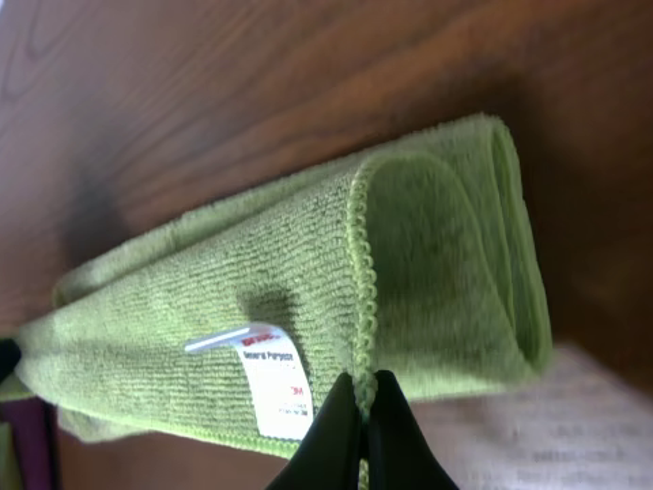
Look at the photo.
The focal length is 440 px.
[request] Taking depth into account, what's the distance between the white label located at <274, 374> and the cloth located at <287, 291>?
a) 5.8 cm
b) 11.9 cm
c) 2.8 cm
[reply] c)
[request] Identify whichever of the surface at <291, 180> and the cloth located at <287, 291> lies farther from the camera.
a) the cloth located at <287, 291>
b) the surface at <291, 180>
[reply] b)
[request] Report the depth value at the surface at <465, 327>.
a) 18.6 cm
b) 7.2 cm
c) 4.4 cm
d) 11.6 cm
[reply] d)
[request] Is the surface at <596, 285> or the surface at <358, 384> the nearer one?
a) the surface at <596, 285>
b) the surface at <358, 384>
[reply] b)
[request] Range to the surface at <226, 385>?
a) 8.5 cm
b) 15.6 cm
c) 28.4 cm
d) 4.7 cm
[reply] b)
